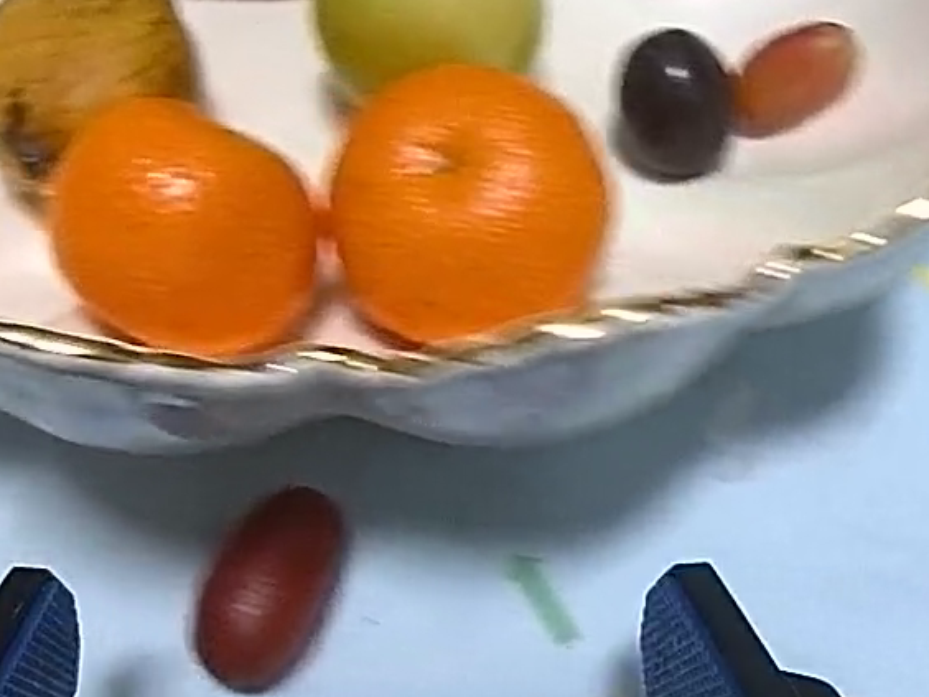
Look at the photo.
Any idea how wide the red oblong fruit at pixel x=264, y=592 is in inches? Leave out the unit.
0.7

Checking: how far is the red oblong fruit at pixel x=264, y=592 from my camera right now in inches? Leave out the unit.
5.5

